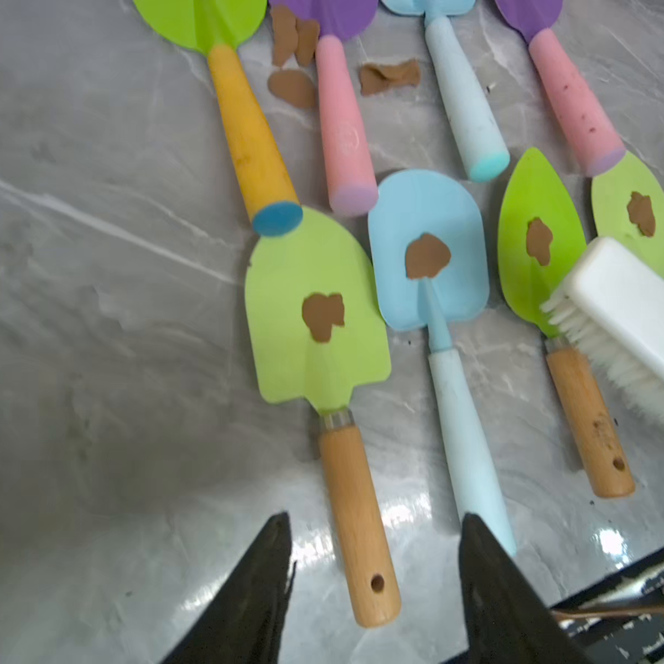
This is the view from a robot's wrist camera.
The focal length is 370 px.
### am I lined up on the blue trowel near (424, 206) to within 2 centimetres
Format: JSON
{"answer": false}

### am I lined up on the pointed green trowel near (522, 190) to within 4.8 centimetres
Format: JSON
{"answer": false}

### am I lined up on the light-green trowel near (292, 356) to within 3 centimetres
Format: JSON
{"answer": false}

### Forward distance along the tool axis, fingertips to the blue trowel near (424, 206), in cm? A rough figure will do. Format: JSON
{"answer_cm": 16}

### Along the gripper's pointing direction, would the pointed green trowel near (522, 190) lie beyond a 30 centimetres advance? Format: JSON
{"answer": false}

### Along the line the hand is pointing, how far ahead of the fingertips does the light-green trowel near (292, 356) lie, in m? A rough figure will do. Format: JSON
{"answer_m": 0.10}

